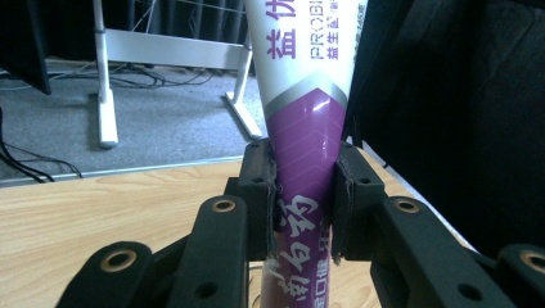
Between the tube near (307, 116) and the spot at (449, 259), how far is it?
4.5 cm
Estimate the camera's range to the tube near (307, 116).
7.6 cm
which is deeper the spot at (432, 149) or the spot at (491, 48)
the spot at (432, 149)
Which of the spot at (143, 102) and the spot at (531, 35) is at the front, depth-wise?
the spot at (531, 35)
